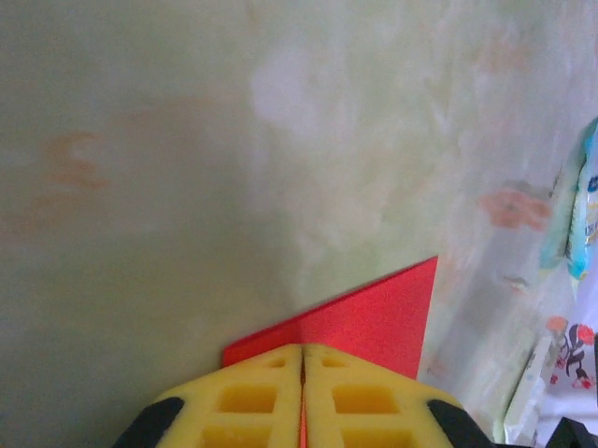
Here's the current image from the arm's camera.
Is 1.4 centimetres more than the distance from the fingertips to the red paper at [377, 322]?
no
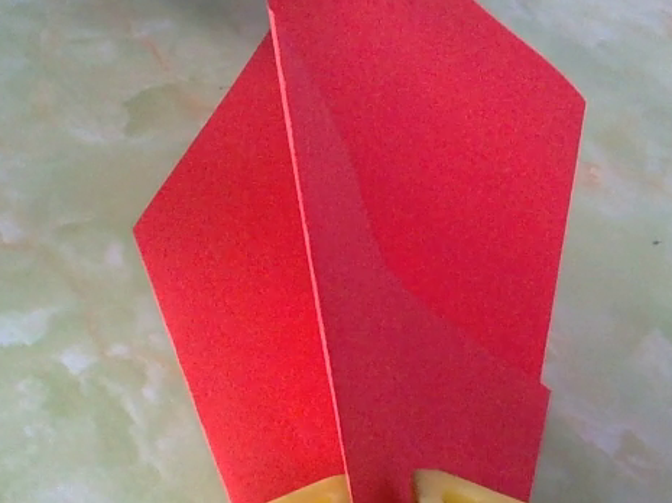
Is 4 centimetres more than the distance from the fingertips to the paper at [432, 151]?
no
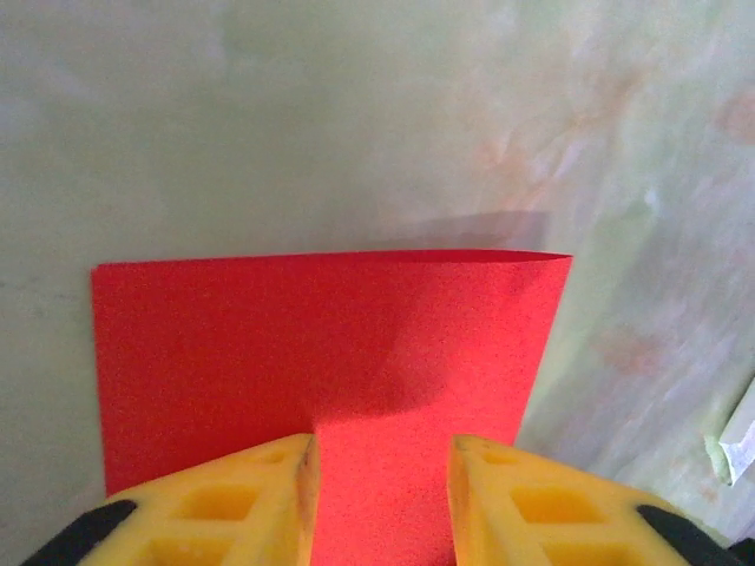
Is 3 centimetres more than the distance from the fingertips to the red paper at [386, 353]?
yes
